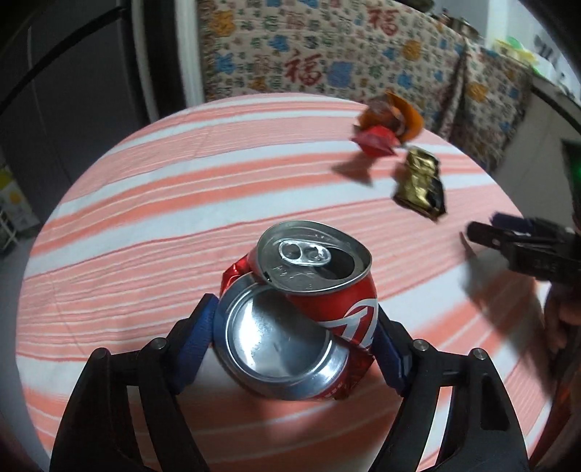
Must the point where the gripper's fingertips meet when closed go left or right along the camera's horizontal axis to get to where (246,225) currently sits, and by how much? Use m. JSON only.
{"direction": "left", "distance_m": 0.030}

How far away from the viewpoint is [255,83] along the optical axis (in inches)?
21.77

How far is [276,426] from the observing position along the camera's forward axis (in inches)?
3.10

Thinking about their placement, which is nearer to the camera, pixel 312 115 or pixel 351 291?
pixel 351 291

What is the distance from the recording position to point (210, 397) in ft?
0.282

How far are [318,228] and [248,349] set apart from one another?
0.063 m

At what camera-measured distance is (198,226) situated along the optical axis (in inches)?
6.05

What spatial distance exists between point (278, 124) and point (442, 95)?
0.873 meters

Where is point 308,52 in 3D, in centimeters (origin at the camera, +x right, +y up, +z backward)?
(5.7, 55.8, -48.8)

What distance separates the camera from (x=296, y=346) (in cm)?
8.4

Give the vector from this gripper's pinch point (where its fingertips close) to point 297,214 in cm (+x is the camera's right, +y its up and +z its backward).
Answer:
(0.6, 5.4, -3.6)

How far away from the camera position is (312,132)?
0.261 metres

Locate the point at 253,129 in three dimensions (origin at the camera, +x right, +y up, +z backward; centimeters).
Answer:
(-4.5, 14.0, -25.7)

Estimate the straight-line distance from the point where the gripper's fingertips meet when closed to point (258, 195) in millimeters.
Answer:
88

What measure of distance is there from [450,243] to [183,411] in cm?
22.3

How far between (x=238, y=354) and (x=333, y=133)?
0.892 ft

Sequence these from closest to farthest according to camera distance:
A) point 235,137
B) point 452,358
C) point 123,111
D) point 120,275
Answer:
point 452,358
point 120,275
point 235,137
point 123,111

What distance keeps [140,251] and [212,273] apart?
0.063m

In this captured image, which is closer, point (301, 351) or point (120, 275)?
point (301, 351)

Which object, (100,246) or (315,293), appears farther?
(100,246)

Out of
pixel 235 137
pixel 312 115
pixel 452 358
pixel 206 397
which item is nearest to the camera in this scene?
pixel 452 358

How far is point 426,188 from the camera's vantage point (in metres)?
0.171

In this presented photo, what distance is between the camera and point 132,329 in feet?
0.334

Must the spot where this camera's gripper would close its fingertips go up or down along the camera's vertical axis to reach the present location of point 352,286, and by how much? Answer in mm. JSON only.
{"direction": "up", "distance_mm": 18}

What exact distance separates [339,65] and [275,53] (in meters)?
0.203

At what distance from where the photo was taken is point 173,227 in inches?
6.00

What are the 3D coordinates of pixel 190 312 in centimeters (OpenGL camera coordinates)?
(-5.6, -4.1, -11.4)
